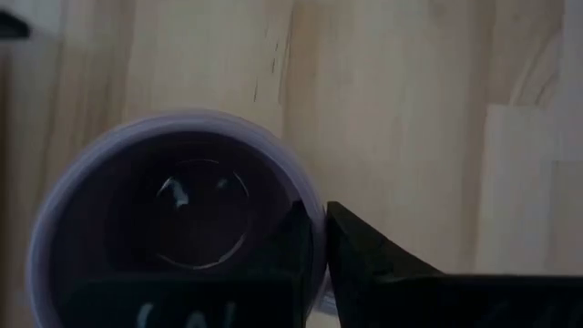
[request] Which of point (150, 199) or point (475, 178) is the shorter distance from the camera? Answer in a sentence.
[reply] For point (150, 199) versus point (475, 178), closer to the camera is point (150, 199).
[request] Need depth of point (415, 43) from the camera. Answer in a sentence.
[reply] As far as I can tell, point (415, 43) is 20.3 cm from the camera.
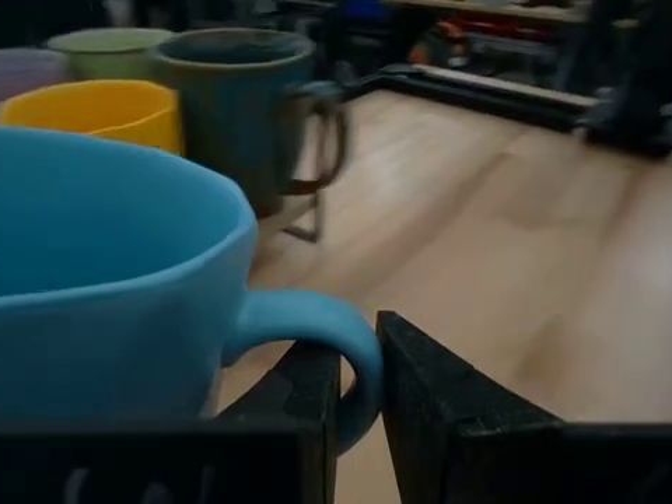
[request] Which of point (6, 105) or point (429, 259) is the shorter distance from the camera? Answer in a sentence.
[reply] For point (6, 105) versus point (429, 259), closer to the camera is point (6, 105).
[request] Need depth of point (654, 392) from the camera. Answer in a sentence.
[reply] As far as I can tell, point (654, 392) is 27.8 cm from the camera.
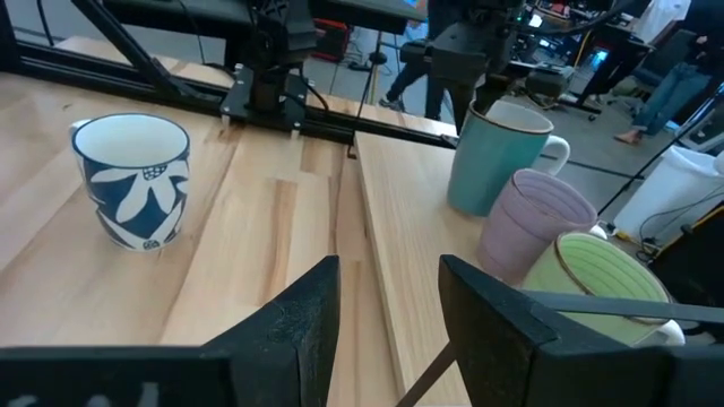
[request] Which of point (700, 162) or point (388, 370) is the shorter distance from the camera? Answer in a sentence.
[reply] For point (700, 162) versus point (388, 370), closer to the camera is point (388, 370).
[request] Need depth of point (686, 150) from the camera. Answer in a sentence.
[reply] As far as I can tell, point (686, 150) is 213.7 cm from the camera.
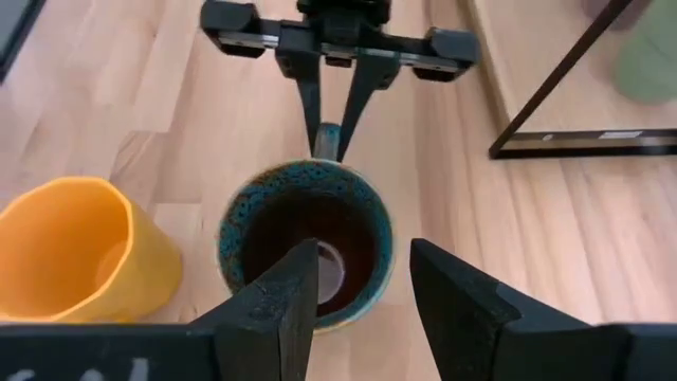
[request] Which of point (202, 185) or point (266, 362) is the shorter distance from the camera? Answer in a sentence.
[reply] For point (202, 185) versus point (266, 362), closer to the camera is point (266, 362).
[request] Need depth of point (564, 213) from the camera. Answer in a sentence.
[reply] As far as I can tell, point (564, 213) is 31.8 cm from the camera.
